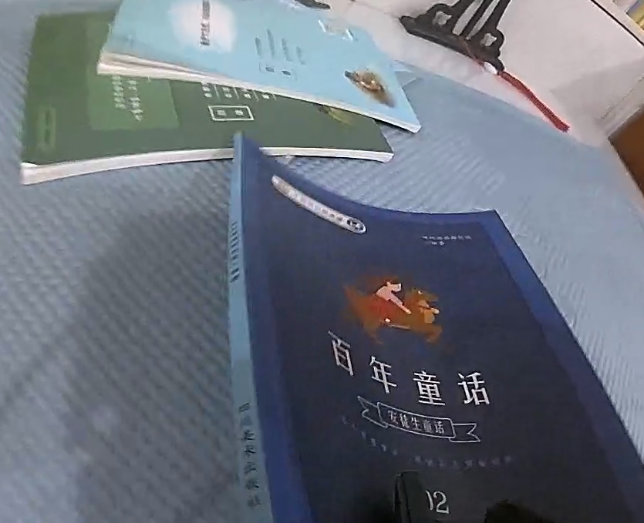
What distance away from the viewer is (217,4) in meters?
0.34

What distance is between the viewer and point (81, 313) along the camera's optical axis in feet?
0.57

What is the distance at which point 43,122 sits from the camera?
0.22m

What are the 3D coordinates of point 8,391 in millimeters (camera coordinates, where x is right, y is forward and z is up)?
(-118, 143, -41)

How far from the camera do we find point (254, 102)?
0.932 feet

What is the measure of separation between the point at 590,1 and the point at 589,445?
2.140ft

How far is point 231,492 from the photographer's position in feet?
0.51

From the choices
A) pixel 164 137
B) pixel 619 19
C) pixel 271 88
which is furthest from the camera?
pixel 619 19

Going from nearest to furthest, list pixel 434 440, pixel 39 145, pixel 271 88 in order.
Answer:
pixel 434 440 < pixel 39 145 < pixel 271 88

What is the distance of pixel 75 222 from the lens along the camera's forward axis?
0.20m

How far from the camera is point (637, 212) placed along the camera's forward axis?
0.50 m

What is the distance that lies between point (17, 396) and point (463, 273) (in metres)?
0.21

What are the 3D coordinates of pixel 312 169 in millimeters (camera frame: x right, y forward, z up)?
(-6, 279, 55)

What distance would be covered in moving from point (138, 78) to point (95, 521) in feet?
0.78

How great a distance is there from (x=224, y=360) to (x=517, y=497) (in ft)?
0.40

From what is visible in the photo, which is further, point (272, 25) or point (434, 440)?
point (272, 25)

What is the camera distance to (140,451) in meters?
0.15

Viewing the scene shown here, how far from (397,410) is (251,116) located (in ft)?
0.65

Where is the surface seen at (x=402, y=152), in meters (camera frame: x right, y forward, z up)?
(0.055, 0.331, 0.079)

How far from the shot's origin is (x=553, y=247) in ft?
1.13

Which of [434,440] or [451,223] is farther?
[451,223]

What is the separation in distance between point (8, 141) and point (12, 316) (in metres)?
0.11

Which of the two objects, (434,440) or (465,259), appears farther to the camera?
(465,259)
